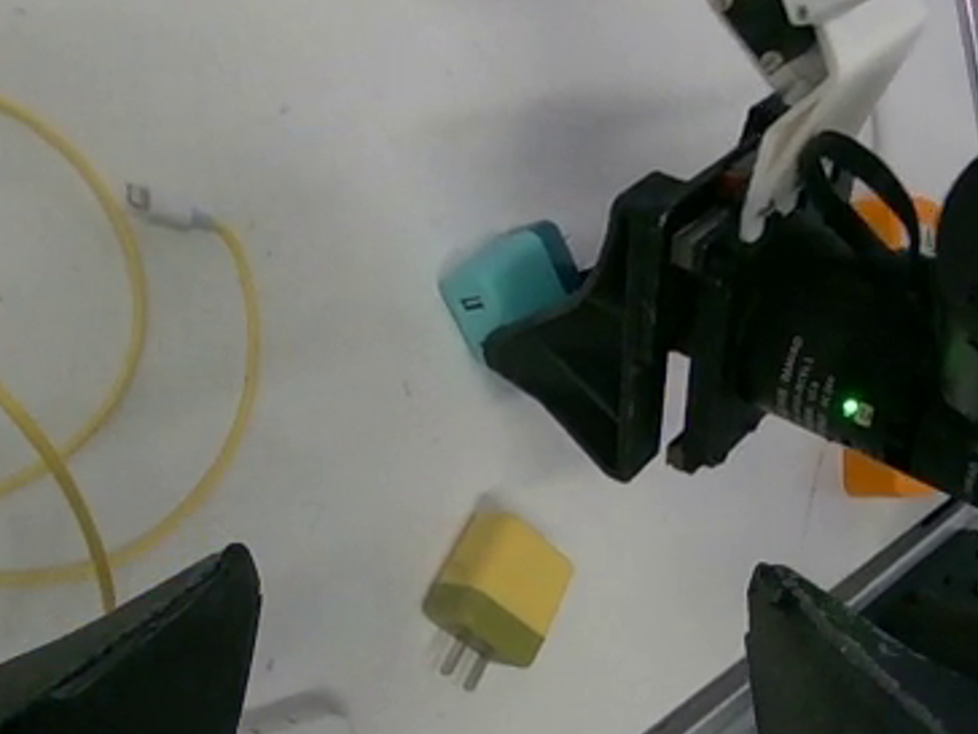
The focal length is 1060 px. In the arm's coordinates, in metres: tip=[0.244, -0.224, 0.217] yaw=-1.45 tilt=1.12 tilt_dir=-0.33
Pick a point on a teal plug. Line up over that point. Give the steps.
Teal plug: pixel (519, 275)
Going straight down, the gripper lands at: (52, 543)
Error right in the picture ≈ 0.148 m
Error up in the picture ≈ 0.097 m
Picture right, in the arm's axes = (cos(yaw), sin(yaw)) = (cos(-1.45), sin(-1.45)) = (0.121, -0.993)
Picture up, in the arm's axes = (-sin(yaw), cos(yaw)) = (0.993, 0.121)
Move = error right * picture right + error up * picture up = 0.148 * (0.121, -0.993) + 0.097 * (0.993, 0.121) = (0.114, -0.135) m
New position = tip + move = (0.244, -0.224) + (0.114, -0.135) = (0.358, -0.359) m
Length of the move = sqrt(0.114^2 + (-0.135)^2) = 0.177 m
Lined up before moving (within 0.02 m)? 0.177 >= 0.02, so no
